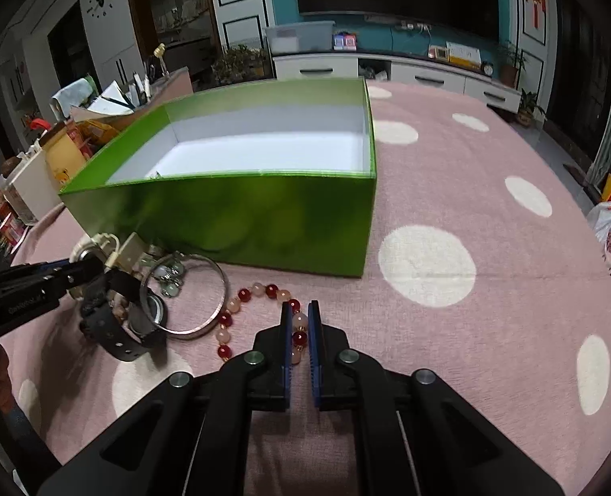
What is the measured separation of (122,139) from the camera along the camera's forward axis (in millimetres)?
212

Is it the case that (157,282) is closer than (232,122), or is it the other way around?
(157,282)

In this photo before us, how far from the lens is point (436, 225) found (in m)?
0.171

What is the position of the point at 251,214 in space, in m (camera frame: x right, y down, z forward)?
(-0.027, -0.017, 0.121)

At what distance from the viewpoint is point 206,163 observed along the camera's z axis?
0.851 ft

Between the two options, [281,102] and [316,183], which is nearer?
[316,183]

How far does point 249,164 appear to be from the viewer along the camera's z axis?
0.801 feet

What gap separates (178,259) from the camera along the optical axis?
6.20 inches

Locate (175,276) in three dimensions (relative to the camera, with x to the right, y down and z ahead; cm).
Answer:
(-9.0, 2.0, 15.4)

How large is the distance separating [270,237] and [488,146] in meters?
0.332

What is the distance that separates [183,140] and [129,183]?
0.789 feet

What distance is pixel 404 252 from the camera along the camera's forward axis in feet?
0.520

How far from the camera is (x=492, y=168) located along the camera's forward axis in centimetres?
22.0

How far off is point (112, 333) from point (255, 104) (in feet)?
0.914

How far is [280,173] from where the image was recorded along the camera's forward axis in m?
0.099

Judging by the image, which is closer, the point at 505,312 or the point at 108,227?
the point at 505,312

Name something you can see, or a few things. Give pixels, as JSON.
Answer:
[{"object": "silver bangle", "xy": [209, 306]}, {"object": "red-and-pink bead bracelet", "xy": [245, 296]}]

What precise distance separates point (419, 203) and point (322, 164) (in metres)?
0.099
